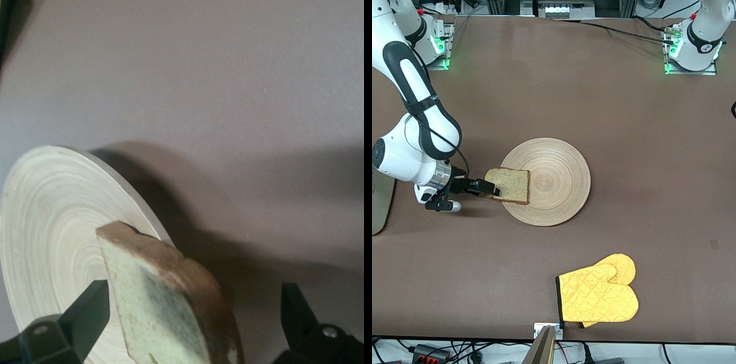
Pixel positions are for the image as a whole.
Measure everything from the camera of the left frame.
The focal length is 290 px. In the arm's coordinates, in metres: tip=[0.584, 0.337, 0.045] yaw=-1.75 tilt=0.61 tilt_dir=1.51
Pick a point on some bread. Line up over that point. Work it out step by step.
Bread: at (170, 304)
Where the gripper would land: (197, 290)
Offset right in the picture ~ -0.006 m
Offset up in the picture ~ -0.002 m
Picture right, in the arm's axes = (cos(yaw), sin(yaw)) = (cos(-1.75), sin(-1.75)) = (-0.178, -0.984)
Picture up, in the arm's axes = (-sin(yaw), cos(yaw)) = (0.984, -0.178)
Move = offset right * picture right + offset up * picture up = -0.006 * (-0.178, -0.984) + (-0.002) * (0.984, -0.178) = (-0.001, 0.006) m
New position = tip + move = (0.584, 0.337) + (-0.001, 0.006) = (0.583, 0.343) m
Distance to move = sqrt((-0.001)**2 + 0.006**2) = 0.006 m
Lined up already (within 0.02 m)? 0.006 < 0.02, so yes
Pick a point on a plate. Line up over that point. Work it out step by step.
Plate: at (48, 220)
Where the gripper would land: (197, 290)
Offset right in the picture ~ -0.224 m
Offset up in the picture ~ -0.006 m (as if seen from straight overhead; perspective puts the point's pixel above the landing spot)
Picture right, in the arm's axes = (cos(yaw), sin(yaw)) = (cos(-1.75), sin(-1.75)) = (-0.178, -0.984)
Picture up, in the arm's axes = (-sin(yaw), cos(yaw)) = (0.984, -0.178)
Move = offset right * picture right + offset up * picture up = -0.224 * (-0.178, -0.984) + (-0.006) * (0.984, -0.178) = (0.034, 0.221) m
New position = tip + move = (0.584, 0.337) + (0.034, 0.221) = (0.618, 0.558) m
Distance to move = sqrt(0.034**2 + 0.221**2) = 0.224 m
Lined up already (within 0.02 m)? 0.224 >= 0.02, so no
